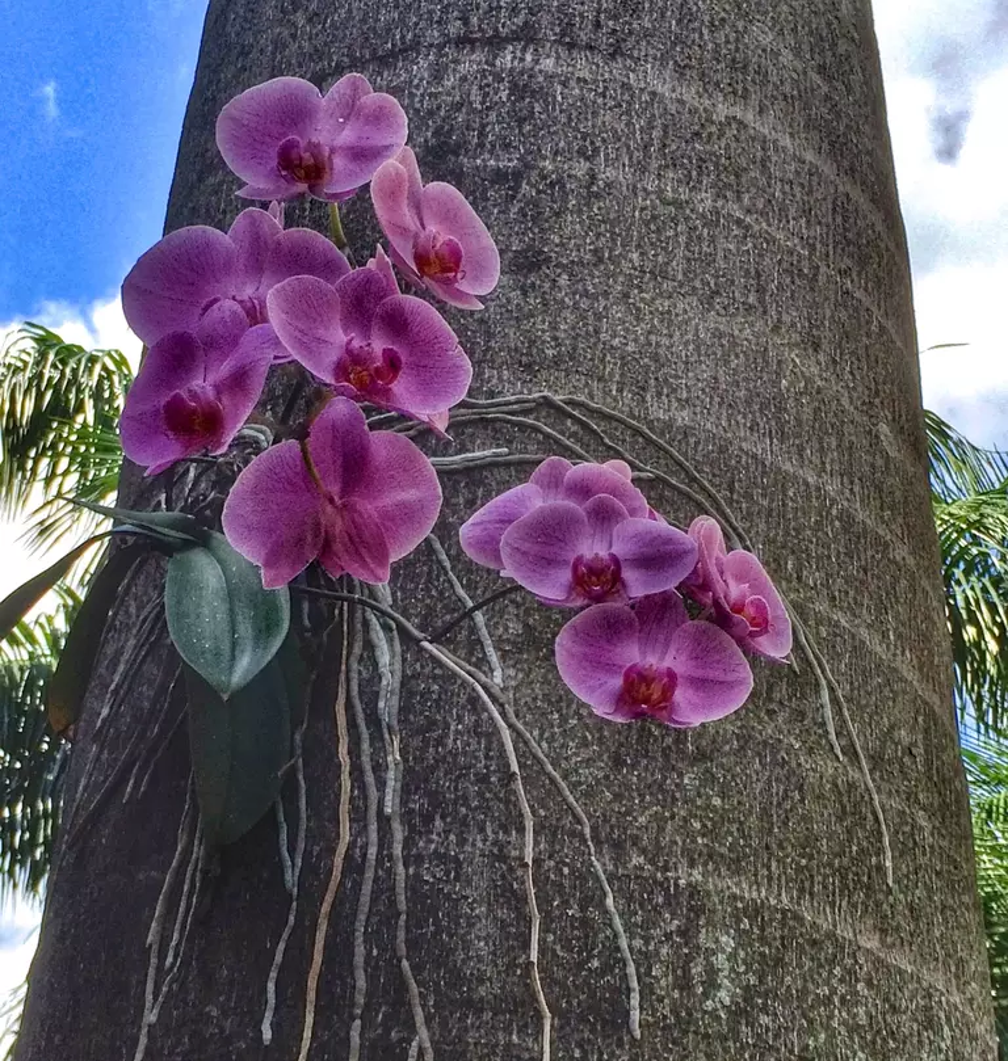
I need the actual distance from the green leaf at [238, 749] to the orchid petal at [276, 514], not the on-screen one. Report lengths in inches.
Answer: 4.6 inches
The purple orchid flower at [222, 274] or the flower cluster at [310, 325]: which one's larger?
Answer: the flower cluster
What is the real-world size of the orchid petal at [276, 514] at its longest (inches)?
Answer: 2.1 inches
Planning a pinch grasp on the flower cluster at [310, 325]: how wide is it (inches)?
Answer: 5.2 inches
